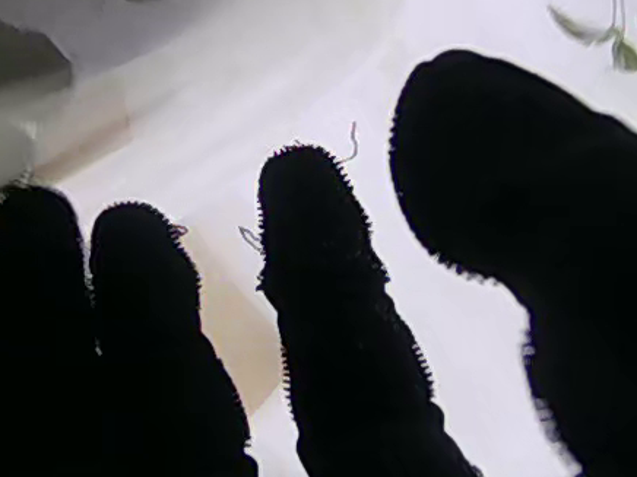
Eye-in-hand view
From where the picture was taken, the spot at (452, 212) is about 8 centimetres away.
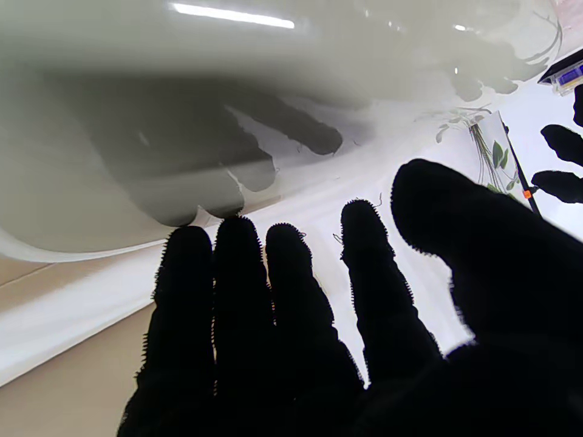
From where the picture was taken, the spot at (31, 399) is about 31 centimetres away.
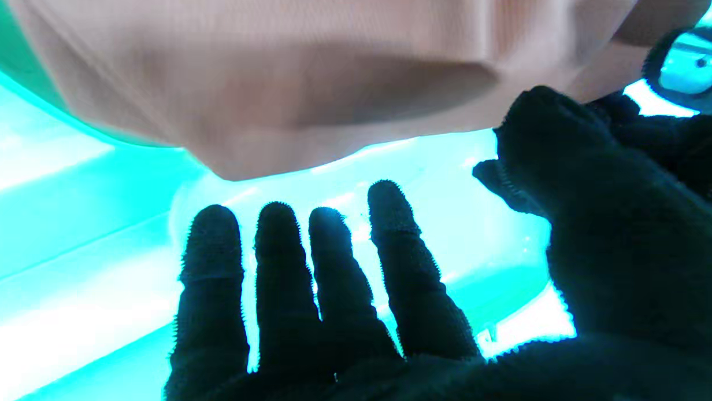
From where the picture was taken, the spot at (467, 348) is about 9 centimetres away.
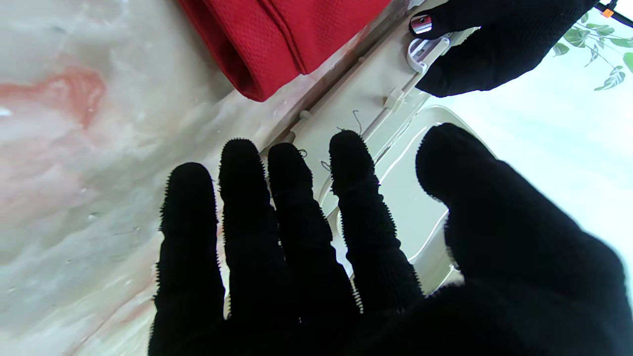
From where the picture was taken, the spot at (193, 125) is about 15 centimetres away.
